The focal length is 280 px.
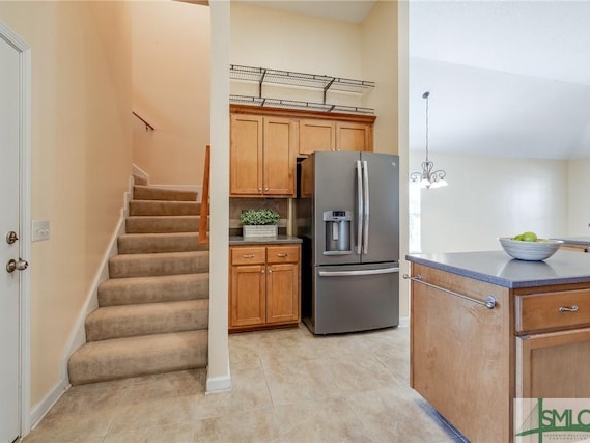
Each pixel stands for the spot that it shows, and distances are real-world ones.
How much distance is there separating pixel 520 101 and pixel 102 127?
676 cm

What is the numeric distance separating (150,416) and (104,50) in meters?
3.08

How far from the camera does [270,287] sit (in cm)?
292

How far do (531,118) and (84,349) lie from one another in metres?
7.97

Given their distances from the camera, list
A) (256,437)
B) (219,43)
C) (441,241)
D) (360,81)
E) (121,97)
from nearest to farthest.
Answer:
(256,437) < (219,43) < (121,97) < (360,81) < (441,241)

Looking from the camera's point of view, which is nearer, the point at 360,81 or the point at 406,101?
the point at 406,101

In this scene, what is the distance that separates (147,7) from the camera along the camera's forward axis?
423cm

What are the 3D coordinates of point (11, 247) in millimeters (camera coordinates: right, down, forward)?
(-1486, 136, 1431)

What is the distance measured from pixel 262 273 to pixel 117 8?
3.23 m

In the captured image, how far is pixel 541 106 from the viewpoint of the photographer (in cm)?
555

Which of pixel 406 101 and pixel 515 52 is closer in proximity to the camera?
pixel 406 101

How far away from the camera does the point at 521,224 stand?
7.00 meters

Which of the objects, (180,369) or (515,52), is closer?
(180,369)

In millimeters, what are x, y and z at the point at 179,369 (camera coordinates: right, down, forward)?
(-895, 1151, 2150)

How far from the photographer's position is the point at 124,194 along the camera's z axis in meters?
3.25

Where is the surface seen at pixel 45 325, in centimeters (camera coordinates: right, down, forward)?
(-155, 64, 169)

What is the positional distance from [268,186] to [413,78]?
11.1 feet

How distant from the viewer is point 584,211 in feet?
22.8

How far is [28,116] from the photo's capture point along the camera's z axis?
152 centimetres

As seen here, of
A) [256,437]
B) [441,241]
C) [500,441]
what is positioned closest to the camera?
[500,441]

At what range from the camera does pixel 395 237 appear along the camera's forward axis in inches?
118

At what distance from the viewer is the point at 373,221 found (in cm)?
292

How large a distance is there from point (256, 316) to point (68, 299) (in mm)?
1594
